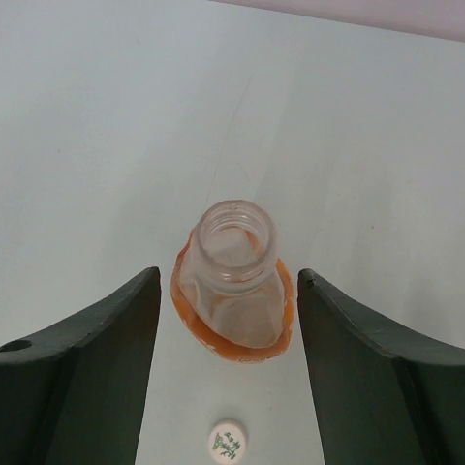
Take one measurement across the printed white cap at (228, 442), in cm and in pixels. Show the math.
Actual size ≈ 2.9 cm
Endpoints: (208, 442), (246, 442)
Apparent size = 246 − 208 = 38 px
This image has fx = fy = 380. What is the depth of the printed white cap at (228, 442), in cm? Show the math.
Depth = focal length × actual size ÷ apparent size = 380 × 2.9 ÷ 38 = 29.0 cm
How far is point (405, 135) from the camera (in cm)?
37.4
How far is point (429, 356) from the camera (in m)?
0.067
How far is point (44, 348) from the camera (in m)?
0.075
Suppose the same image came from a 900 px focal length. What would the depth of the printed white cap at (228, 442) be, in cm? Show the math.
Depth = focal length × actual size ÷ apparent size = 900 × 2.9 ÷ 38 = 68.7 cm
